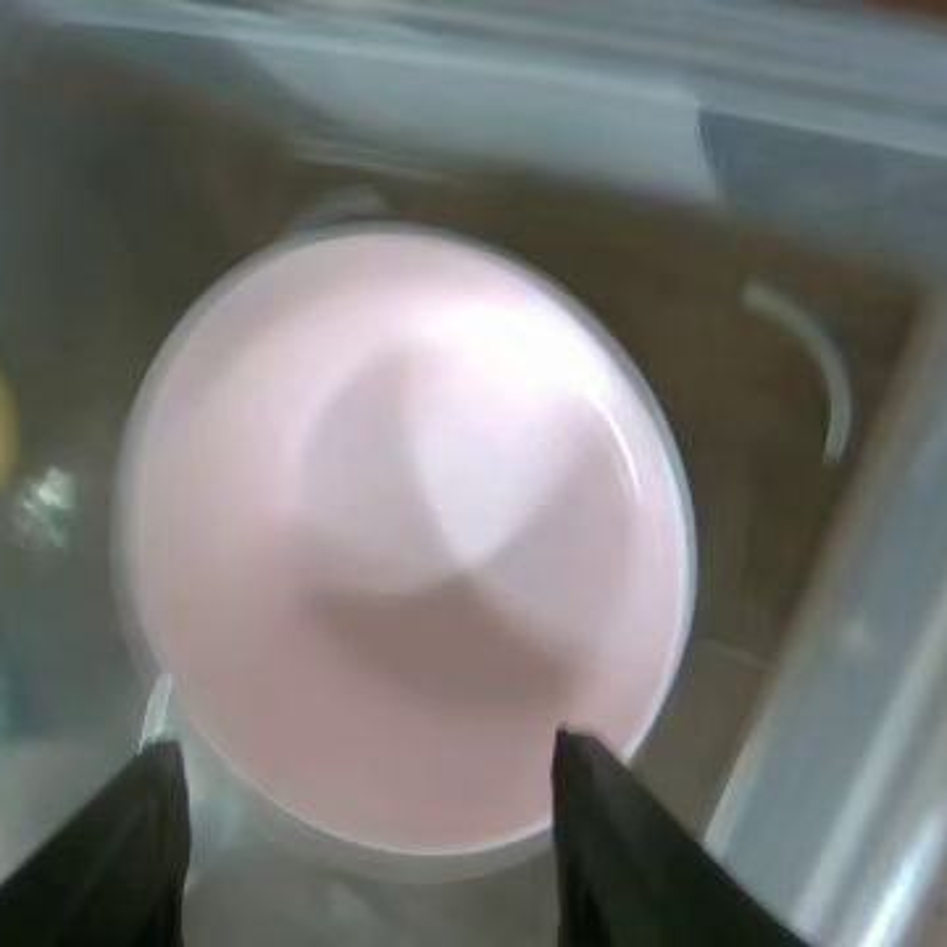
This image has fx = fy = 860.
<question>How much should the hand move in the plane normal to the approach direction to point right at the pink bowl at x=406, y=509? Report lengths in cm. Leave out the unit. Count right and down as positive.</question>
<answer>(1.3, 2.4)</answer>
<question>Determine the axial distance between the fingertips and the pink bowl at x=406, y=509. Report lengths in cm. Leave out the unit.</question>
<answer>11.5</answer>
